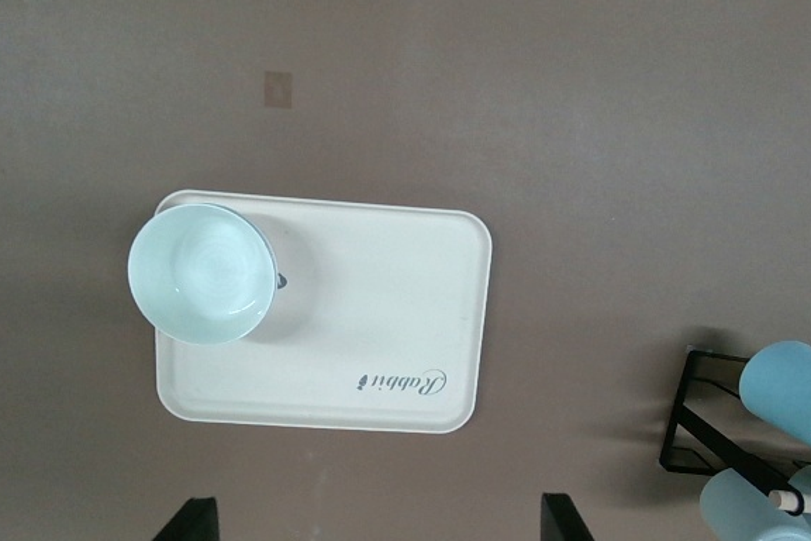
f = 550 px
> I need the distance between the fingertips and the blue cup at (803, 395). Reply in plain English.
Distance from the fingertips to the blue cup at (803, 395): 15.6 inches.
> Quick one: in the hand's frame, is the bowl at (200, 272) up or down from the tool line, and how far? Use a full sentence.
The TCP, moving up or down in the gripper frame to center on the bowl at (200, 272), needs to go 2.3 inches up.
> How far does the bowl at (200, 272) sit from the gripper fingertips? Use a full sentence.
The distance from the fingertips to the bowl at (200, 272) is 15.0 inches.
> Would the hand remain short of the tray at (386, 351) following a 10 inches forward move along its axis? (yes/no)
yes
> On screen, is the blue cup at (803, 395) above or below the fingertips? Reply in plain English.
In the photo, the blue cup at (803, 395) is above the fingertips.
